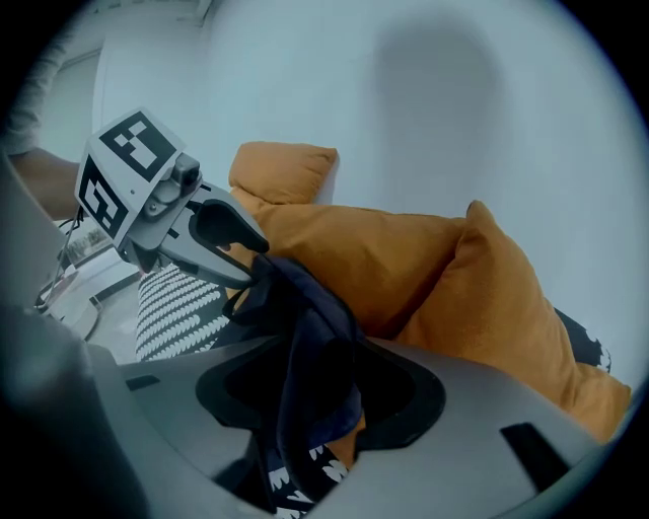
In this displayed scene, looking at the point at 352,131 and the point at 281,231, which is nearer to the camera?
the point at 281,231

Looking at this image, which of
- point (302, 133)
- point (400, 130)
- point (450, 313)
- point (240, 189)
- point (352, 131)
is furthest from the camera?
point (240, 189)

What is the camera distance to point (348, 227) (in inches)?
7.14

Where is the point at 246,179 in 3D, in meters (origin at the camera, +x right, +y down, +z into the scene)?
(-0.194, -0.208, 0.344)

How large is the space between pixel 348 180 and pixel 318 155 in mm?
81

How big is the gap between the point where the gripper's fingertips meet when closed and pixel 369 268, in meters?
0.090

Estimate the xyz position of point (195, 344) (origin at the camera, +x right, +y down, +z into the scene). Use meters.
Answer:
(-0.360, 0.236, 0.326)

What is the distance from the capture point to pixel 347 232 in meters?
0.179

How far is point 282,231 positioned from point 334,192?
0.602 feet

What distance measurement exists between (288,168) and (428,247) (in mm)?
300

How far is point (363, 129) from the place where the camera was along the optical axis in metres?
0.234

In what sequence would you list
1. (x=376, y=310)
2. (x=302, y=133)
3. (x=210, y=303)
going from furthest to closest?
(x=210, y=303)
(x=302, y=133)
(x=376, y=310)

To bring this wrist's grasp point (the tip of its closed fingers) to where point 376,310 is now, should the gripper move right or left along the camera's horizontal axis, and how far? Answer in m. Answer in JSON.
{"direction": "right", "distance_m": 0.066}

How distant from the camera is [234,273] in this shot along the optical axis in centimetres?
13.1

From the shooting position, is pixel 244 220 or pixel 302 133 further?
pixel 302 133

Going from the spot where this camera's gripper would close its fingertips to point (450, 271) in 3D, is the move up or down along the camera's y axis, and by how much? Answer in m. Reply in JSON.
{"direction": "up", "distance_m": 0.044}

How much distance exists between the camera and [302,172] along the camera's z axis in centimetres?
28.8

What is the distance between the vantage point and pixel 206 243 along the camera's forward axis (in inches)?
4.69

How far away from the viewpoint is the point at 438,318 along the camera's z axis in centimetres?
10.0

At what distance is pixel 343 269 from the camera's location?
0.565 ft

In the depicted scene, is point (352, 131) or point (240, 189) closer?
point (352, 131)

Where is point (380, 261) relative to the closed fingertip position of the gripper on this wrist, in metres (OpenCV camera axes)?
(0.068, -0.053, 0.048)

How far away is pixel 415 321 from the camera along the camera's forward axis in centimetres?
12.3

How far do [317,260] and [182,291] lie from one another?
1.986ft

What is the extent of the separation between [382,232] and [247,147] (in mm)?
460

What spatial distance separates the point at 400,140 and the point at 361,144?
0.246ft

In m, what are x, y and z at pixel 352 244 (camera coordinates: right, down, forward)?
(0.034, -0.018, 0.171)
